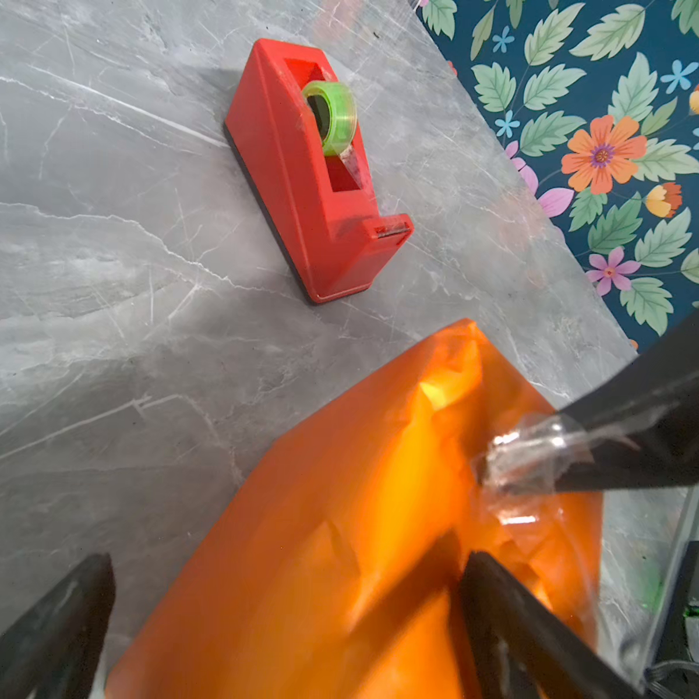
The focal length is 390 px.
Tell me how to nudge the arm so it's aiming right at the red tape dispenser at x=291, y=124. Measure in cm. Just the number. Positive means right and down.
(-0.2, -9.5)

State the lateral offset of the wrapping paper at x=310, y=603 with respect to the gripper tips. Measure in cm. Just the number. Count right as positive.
0.3

